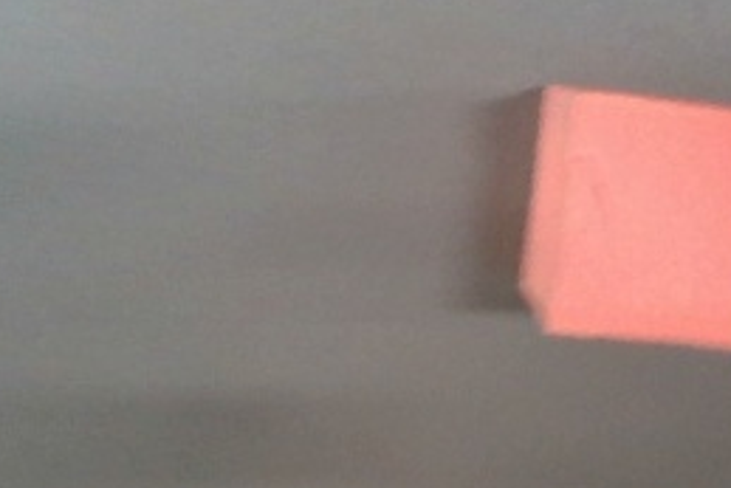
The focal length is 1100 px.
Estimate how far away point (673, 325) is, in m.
0.28
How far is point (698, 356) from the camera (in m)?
0.35
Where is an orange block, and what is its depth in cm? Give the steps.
Position in the image: (656, 198)
Edge pixels: (642, 339), (672, 102)
Size in pixels = √((672 − 642)² + (339 − 102)²) = 239 px
True size ≈ 6.0 cm
Depth = focal length × true size / size in pixels = 1100 × 6.0 / 239 = 27.6 cm
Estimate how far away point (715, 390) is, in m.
0.35
